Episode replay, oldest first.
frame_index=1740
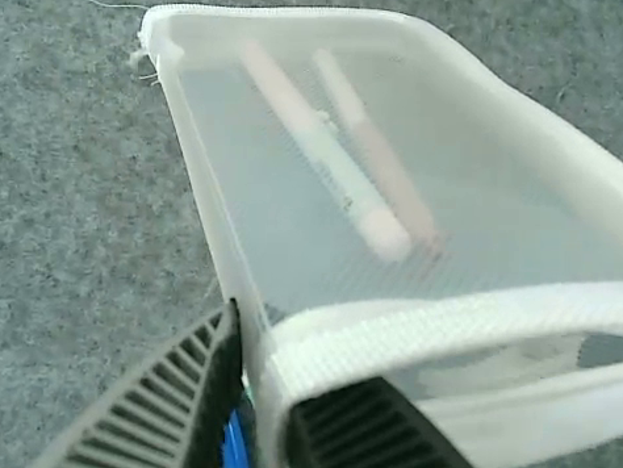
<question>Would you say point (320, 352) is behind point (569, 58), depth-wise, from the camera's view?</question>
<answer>Nope</answer>
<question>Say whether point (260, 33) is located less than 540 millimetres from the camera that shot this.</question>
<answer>Yep</answer>
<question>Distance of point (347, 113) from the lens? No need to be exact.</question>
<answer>258 millimetres</answer>
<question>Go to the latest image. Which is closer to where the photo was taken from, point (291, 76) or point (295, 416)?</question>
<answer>Point (295, 416)</answer>
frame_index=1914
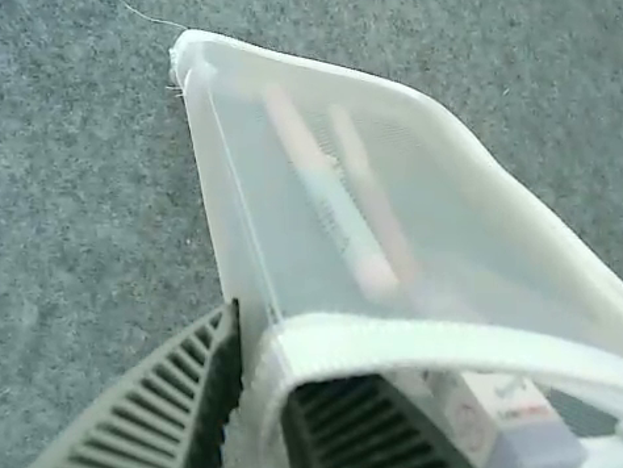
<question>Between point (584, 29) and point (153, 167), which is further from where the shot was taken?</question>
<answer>Point (584, 29)</answer>
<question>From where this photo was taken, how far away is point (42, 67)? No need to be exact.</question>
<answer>244 millimetres</answer>
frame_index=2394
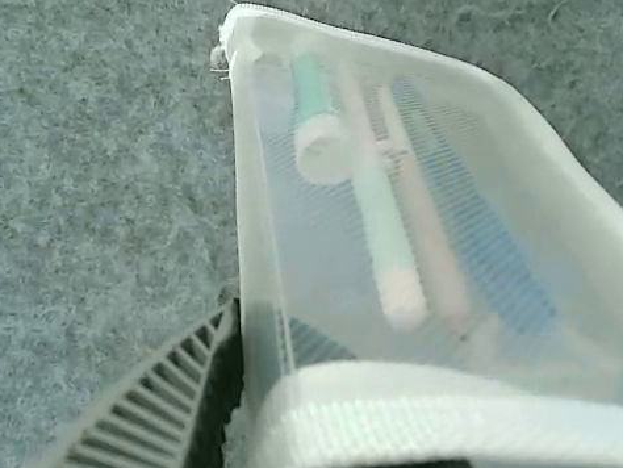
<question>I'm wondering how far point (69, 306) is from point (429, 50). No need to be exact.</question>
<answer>186 millimetres</answer>
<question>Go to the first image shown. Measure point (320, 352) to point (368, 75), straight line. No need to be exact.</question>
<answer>194 millimetres</answer>
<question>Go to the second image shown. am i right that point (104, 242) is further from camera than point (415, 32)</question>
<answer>Nope</answer>
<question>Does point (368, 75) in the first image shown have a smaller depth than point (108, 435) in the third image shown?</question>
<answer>Nope</answer>
